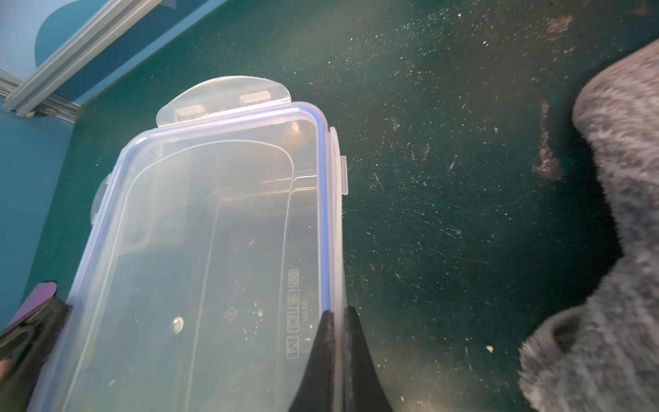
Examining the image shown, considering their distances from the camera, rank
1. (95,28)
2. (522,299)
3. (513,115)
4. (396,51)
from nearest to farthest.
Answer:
(522,299) → (513,115) → (396,51) → (95,28)

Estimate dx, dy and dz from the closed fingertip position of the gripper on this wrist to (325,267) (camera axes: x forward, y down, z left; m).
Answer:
(0.001, -0.023, 0.007)

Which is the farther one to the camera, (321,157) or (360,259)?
(360,259)

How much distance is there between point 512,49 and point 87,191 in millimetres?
661

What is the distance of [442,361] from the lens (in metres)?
0.149

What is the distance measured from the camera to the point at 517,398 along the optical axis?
0.131 metres

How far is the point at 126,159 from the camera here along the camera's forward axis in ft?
0.452

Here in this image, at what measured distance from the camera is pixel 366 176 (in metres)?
0.202

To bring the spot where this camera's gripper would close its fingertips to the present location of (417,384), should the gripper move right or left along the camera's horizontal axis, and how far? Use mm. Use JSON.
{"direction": "right", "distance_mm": 52}

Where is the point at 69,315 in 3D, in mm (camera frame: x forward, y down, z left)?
(105, 52, 119)

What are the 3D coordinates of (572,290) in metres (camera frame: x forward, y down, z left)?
(0.132, 0.052, -0.138)

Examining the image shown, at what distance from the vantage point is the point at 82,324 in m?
0.109

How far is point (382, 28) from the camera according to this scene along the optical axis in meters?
0.236

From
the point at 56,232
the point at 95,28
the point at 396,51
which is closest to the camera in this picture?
the point at 396,51

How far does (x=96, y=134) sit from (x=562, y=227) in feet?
2.411

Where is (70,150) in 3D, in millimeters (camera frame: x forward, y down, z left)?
(528, -93, 595)

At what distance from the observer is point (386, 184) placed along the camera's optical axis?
19.3 centimetres

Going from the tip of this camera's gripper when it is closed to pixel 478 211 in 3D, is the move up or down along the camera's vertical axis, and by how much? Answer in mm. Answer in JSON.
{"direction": "up", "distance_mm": 40}

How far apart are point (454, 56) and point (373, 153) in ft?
0.333

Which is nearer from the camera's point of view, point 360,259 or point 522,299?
point 522,299

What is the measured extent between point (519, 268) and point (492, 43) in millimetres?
162

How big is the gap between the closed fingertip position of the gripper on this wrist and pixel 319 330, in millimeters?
19

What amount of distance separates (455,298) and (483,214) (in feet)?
0.184

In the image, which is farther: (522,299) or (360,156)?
(360,156)

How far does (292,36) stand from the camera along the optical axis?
11.48 inches

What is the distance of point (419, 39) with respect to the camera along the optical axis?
0.703ft

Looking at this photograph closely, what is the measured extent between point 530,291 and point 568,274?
0.022m
